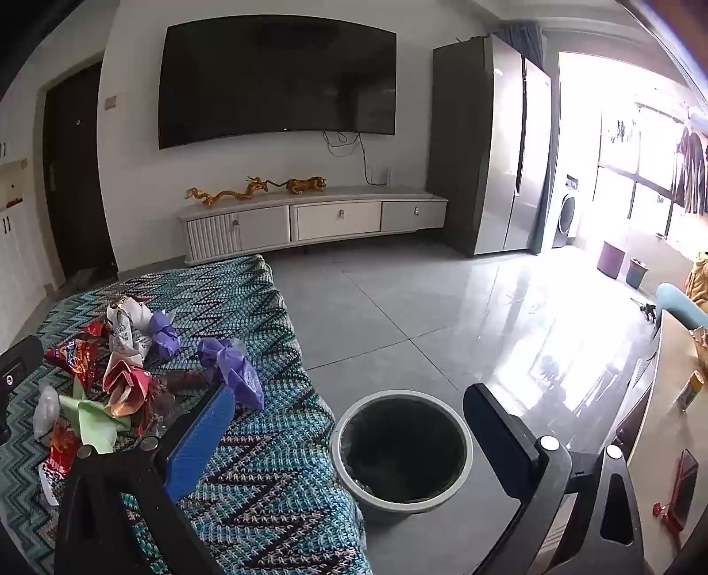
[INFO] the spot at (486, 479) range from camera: 1.9 feet
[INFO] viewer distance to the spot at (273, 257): 5.6 feet
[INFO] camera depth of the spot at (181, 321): 1.1 feet
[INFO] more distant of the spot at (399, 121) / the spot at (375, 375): The spot at (399, 121)
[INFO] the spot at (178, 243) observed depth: 4.9 feet
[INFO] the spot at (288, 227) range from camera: 4.9 feet
